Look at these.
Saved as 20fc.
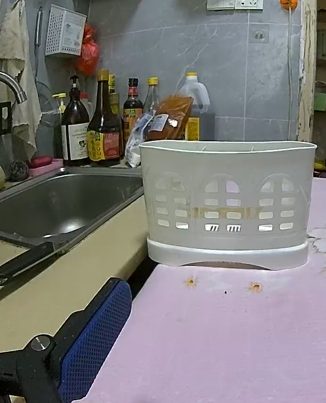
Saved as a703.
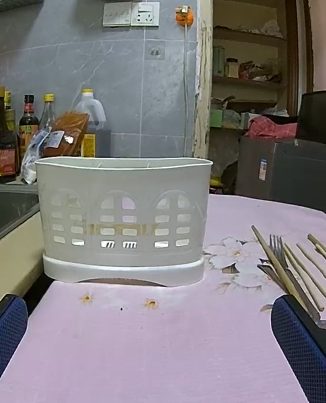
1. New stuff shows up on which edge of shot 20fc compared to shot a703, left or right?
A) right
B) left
B)
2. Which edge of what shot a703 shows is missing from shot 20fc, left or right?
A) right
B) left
A)
